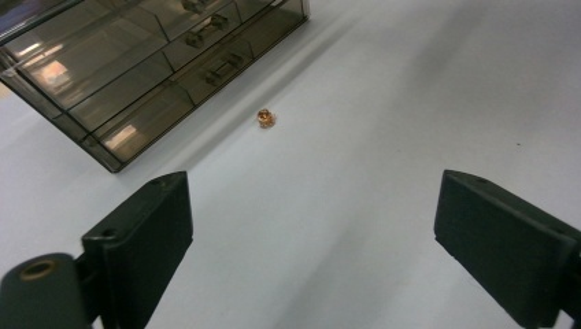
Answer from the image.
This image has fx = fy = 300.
A string stretched from the surface at (426, 159) to the surface at (198, 251) would measure 15 cm.
A string stretched from the surface at (282, 80) to the surface at (273, 210) would measure 12 cm.
A string stretched from the surface at (513, 143) to the surface at (325, 248) would measure 14 cm.
The surface at (282, 80) has a depth from the camera of 26 cm.
Along the camera's viewing axis, the surface at (198, 251) is 18 cm out.
From the viewpoint of this photo, the surface at (399, 170) is 19 cm away.
The surface at (513, 143) is at a depth of 19 cm.
The surface at (426, 159) is at a depth of 19 cm.
